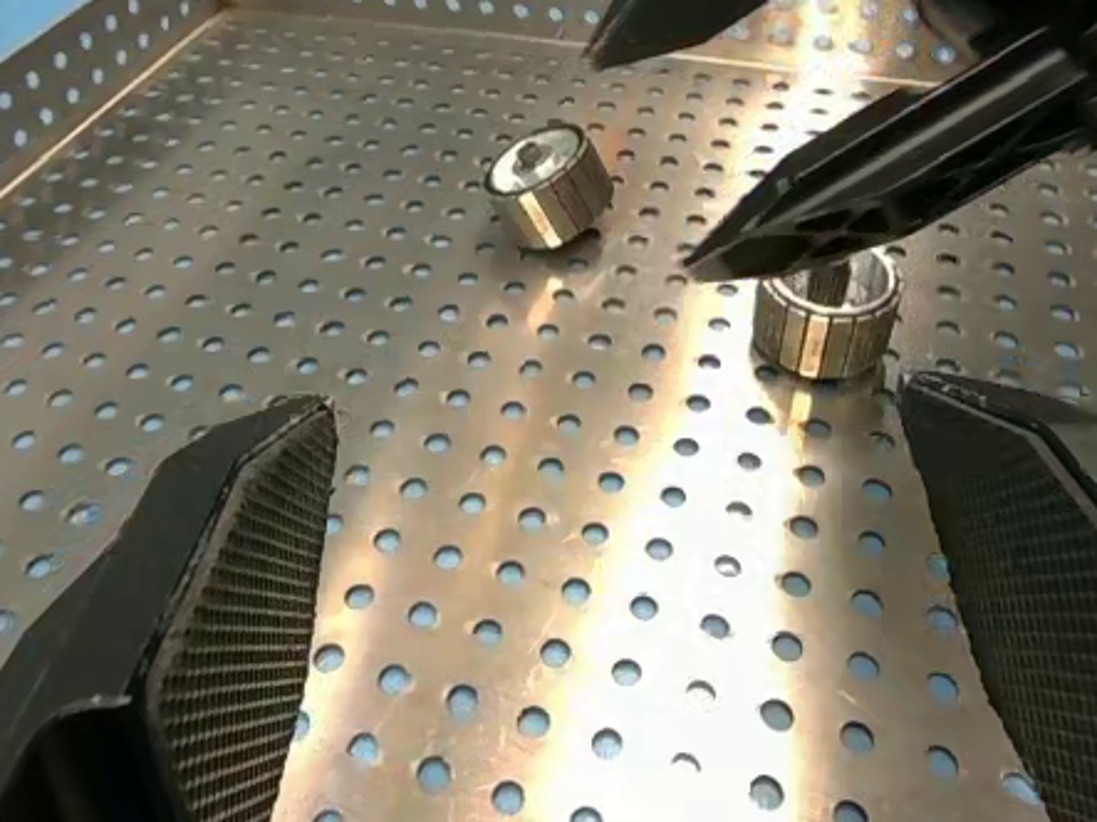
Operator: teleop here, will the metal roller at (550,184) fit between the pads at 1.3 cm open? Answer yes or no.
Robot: No.
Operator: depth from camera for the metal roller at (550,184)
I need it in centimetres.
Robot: 27.7 cm.
